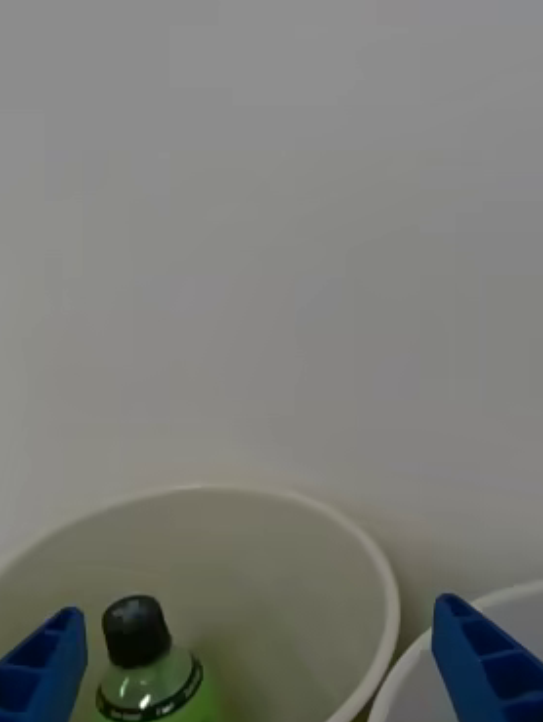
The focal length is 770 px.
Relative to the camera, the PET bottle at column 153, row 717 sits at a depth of 13.3 inches.
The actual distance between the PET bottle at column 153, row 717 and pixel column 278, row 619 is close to 4.2 inches.
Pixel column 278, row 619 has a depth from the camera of 16.7 inches.
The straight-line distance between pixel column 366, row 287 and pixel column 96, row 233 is 6.3 inches.
